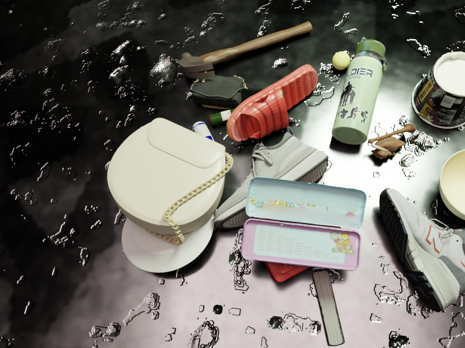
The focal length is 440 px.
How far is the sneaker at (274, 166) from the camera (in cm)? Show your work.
Edge pixels: (213, 224), (328, 156)
True size parallel to the image plane ≈ 26.6 cm
Size in the image = √((328 - 213)² + (224 - 156)²) = 134 px
Depth = focal length × true size / size in the image = 440 × 26.6 / 134 = 87.3 cm
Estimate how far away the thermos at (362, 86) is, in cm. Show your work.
Edge pixels: (374, 39), (346, 144)
True size parallel to the image plane ≈ 23.3 cm
Size in the image = √((374 - 346)² + (144 - 39)²) = 109 px
Depth = focal length × true size / size in the image = 440 × 23.3 / 109 = 94.1 cm
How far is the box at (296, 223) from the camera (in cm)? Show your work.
Edge pixels: (245, 210), (362, 224)
True size parallel to the image plane ≈ 20.7 cm
Size in the image = √((362 - 245)² + (224 - 210)²) = 118 px
Depth = focal length × true size / size in the image = 440 × 20.7 / 118 = 77.2 cm
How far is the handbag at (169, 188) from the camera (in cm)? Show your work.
Edge pixels: (113, 155), (218, 203)
True size parallel to the image plane ≈ 22.1 cm
Size in the image = √((218 - 113)² + (203 - 155)²) = 115 px
Depth = focal length × true size / size in the image = 440 × 22.1 / 115 = 84.6 cm
